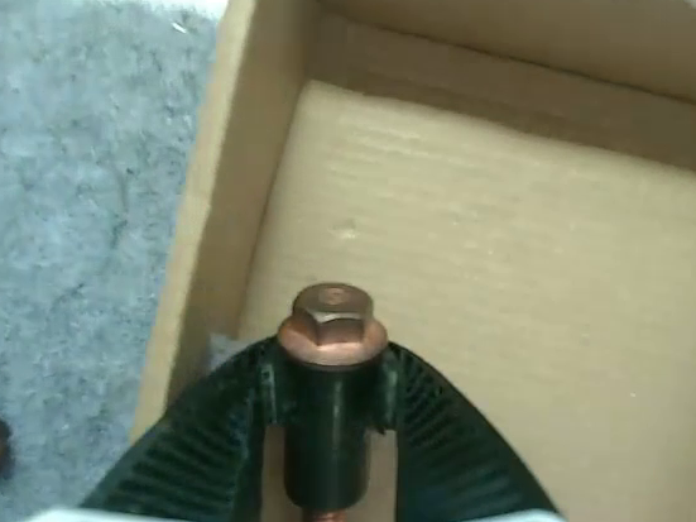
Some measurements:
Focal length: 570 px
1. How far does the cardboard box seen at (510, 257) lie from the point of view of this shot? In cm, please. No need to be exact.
It's about 14 cm away.
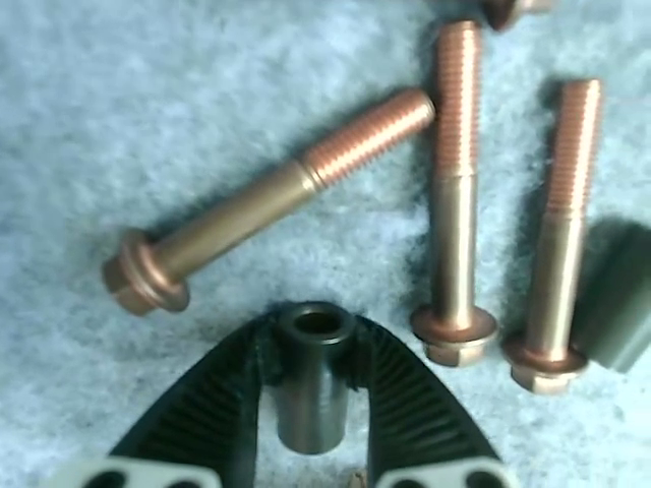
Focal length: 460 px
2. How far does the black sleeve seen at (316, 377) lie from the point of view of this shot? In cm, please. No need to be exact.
It's about 10 cm away.
